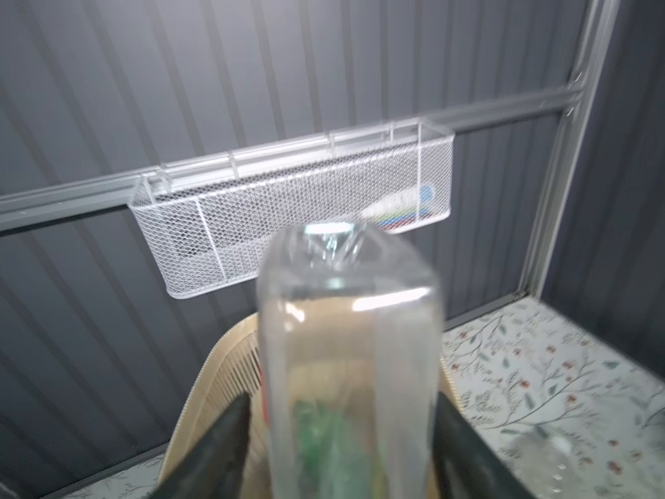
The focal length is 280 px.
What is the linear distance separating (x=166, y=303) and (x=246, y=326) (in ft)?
0.624

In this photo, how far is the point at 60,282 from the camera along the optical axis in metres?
0.393

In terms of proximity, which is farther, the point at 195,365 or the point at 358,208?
the point at 195,365

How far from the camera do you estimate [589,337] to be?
60.2cm

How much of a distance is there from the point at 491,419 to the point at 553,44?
0.640m

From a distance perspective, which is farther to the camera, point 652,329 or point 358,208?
point 652,329

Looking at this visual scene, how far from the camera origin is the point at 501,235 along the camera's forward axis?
26.16 inches

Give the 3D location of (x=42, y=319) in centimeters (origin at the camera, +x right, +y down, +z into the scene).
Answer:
(-41.0, 9.2, 40.4)

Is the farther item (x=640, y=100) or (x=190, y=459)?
(x=640, y=100)

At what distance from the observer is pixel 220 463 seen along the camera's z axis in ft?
0.236

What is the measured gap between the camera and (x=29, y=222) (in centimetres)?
34.0

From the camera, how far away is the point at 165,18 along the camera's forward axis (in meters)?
0.318

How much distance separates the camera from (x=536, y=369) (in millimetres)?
562

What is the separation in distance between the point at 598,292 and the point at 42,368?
1.058 meters

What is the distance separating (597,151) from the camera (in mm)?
551

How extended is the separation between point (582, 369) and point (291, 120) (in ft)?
2.291

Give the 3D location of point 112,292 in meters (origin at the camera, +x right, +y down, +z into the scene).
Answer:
(-0.325, 0.060, 0.421)

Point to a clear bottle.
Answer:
(348, 345)
